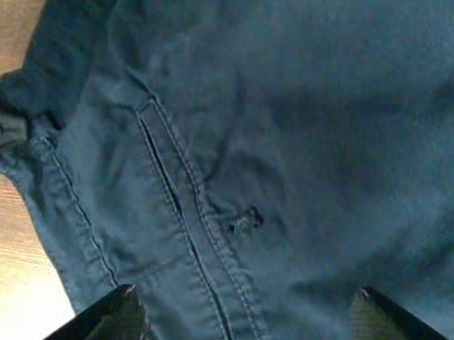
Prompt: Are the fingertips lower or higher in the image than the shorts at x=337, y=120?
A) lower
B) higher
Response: A) lower

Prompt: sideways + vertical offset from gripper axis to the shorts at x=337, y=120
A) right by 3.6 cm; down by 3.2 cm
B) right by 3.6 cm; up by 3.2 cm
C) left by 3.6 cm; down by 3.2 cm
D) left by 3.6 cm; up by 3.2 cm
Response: B) right by 3.6 cm; up by 3.2 cm

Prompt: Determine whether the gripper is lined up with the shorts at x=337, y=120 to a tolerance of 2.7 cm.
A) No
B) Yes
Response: A) No

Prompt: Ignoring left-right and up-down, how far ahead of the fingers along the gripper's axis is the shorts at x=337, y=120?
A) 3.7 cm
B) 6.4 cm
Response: B) 6.4 cm

